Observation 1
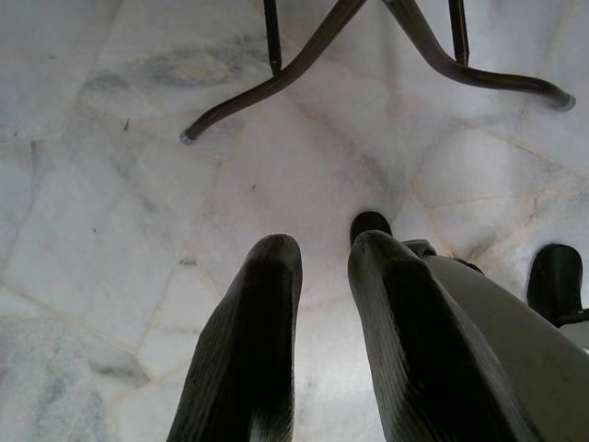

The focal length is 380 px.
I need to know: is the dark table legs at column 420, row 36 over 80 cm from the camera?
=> Nope.
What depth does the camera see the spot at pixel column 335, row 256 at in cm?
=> 65.9
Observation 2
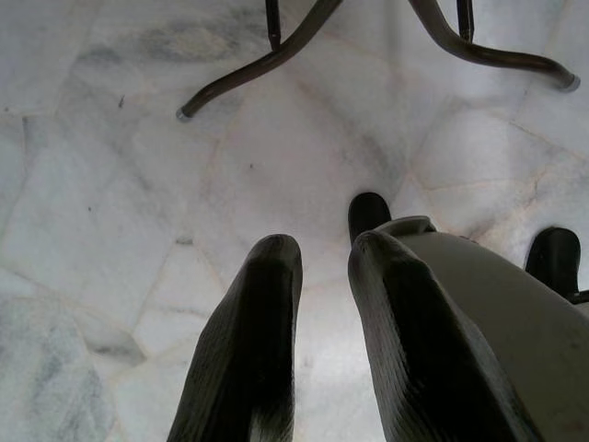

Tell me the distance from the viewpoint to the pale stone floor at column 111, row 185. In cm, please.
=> 70.5
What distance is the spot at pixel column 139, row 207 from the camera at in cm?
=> 69.8
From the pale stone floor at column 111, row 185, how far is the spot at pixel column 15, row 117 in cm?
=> 25.2
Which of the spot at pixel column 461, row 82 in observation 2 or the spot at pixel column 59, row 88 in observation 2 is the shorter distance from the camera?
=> spot at pixel column 461, row 82 in observation 2
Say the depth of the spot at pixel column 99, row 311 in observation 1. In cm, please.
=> 71.9
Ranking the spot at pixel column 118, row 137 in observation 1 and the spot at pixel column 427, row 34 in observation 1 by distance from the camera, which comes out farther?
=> spot at pixel column 118, row 137 in observation 1
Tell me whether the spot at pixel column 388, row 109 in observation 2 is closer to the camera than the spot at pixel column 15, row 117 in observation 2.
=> Yep.
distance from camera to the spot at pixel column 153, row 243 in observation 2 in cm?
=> 69.7
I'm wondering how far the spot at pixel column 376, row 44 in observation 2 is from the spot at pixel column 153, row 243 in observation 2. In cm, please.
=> 53.4
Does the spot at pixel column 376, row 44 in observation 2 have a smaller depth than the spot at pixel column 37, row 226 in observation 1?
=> Yep.
